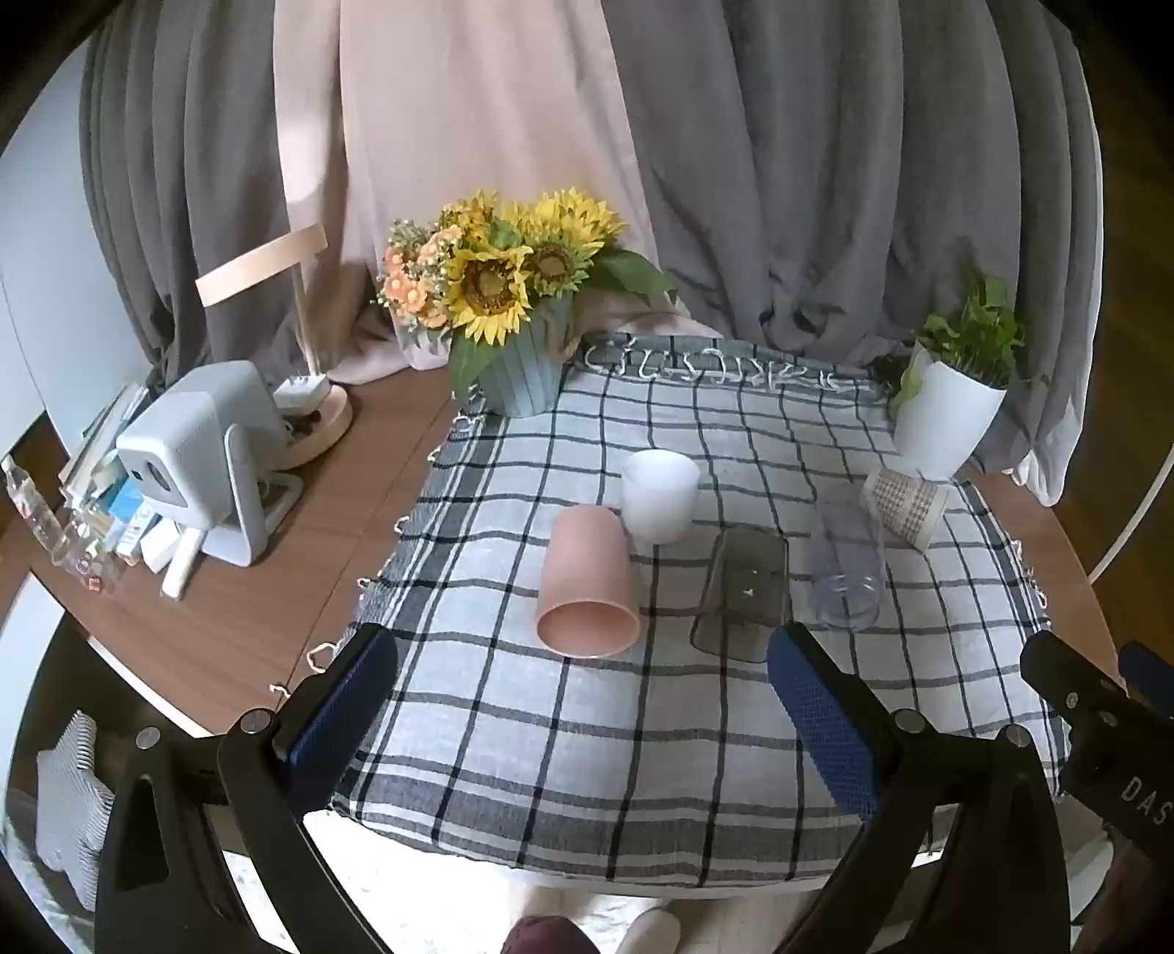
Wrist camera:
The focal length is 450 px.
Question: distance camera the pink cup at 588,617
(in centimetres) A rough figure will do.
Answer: Along the camera's viewing axis, the pink cup at 588,617 is 33 centimetres out.

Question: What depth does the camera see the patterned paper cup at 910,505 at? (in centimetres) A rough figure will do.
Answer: The z-distance from the camera to the patterned paper cup at 910,505 is 36 centimetres.

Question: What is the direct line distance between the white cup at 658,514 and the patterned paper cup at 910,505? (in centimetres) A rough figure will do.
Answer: A string stretched from the white cup at 658,514 to the patterned paper cup at 910,505 would measure 27 centimetres.

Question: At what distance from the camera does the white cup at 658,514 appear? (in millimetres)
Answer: From the viewpoint of this photo, the white cup at 658,514 is 379 millimetres away.

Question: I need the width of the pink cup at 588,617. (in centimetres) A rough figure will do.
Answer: The span of the pink cup at 588,617 from edge to edge is 7 centimetres.

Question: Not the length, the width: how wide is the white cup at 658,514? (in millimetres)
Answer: The true width of the white cup at 658,514 is 64 millimetres.

